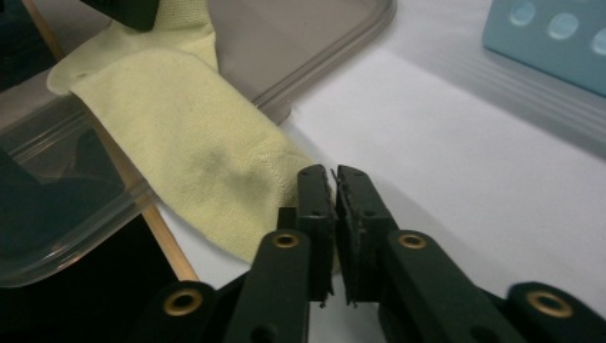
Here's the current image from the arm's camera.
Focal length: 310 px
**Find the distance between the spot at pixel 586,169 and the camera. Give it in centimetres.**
The spot at pixel 586,169 appears at a camera distance of 10.6 centimetres.

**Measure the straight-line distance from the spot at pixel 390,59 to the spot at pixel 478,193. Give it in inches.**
The 3D distance between the spot at pixel 390,59 and the spot at pixel 478,193 comes to 3.1 inches.

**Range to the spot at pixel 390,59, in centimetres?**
From where the picture was taken, the spot at pixel 390,59 is about 15.0 centimetres away.

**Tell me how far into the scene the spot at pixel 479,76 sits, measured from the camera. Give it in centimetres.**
The range from the camera to the spot at pixel 479,76 is 13.6 centimetres.

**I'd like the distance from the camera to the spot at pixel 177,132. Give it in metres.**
From the viewpoint of this photo, the spot at pixel 177,132 is 0.118 metres away.

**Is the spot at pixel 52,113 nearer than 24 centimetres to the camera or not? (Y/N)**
Y

